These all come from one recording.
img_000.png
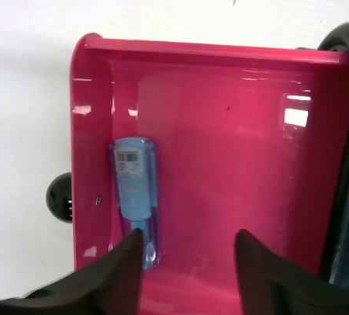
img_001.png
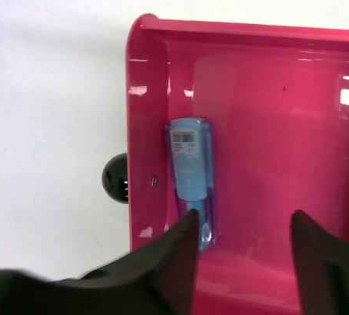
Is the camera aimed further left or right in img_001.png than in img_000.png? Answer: Left
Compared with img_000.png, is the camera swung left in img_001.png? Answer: Yes
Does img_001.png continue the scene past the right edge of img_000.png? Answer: No
